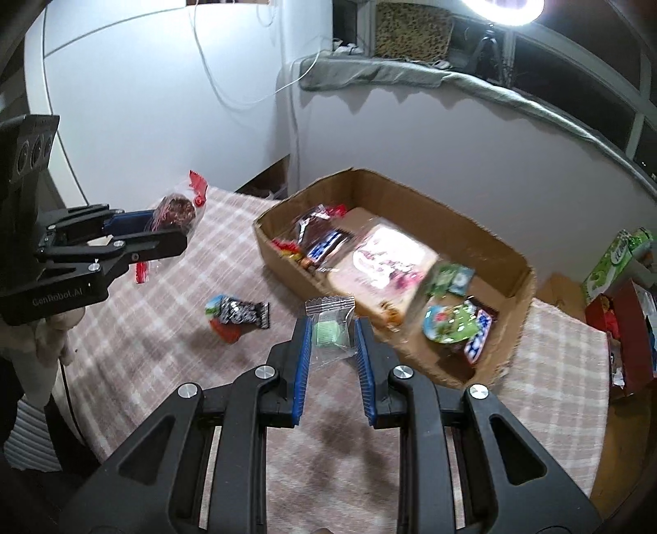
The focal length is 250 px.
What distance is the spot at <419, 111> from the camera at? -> Depth: 0.522 m.
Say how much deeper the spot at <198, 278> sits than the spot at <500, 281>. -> Roughly 0.038 m.
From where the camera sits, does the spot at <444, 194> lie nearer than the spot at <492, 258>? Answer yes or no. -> No
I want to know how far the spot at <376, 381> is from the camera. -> It's 0.073 m away.
